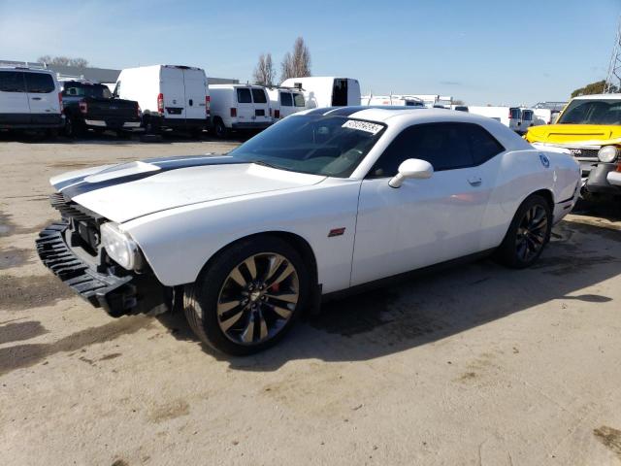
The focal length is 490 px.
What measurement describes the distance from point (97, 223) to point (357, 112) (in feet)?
7.09

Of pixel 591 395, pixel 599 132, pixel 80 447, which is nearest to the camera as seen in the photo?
pixel 80 447

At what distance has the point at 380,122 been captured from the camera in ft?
12.2

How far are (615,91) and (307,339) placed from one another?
30.4m

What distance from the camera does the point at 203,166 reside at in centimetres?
375

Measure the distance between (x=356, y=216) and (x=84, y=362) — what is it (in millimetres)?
1924

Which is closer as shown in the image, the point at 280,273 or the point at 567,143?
the point at 280,273

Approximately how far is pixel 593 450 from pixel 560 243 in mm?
4079

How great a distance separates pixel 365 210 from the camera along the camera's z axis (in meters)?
3.31

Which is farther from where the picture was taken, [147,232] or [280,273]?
[280,273]

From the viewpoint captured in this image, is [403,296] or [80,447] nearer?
[80,447]

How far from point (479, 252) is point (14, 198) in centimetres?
662

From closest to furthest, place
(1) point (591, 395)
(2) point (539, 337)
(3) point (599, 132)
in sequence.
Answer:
(1) point (591, 395)
(2) point (539, 337)
(3) point (599, 132)

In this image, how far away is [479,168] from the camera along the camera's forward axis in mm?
4172

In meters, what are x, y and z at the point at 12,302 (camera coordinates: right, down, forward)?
(-2.30, 0.53, 3.80)

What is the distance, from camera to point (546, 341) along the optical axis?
11.5ft

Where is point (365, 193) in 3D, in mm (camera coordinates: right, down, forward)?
(370, -265, 3326)

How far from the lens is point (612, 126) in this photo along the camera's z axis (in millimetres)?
7449

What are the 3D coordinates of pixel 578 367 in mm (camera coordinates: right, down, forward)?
(1725, 864, 3170)

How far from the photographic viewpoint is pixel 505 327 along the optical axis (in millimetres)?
3674

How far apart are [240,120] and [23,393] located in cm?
1719

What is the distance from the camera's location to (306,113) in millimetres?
4422

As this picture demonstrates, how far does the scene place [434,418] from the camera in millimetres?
2605
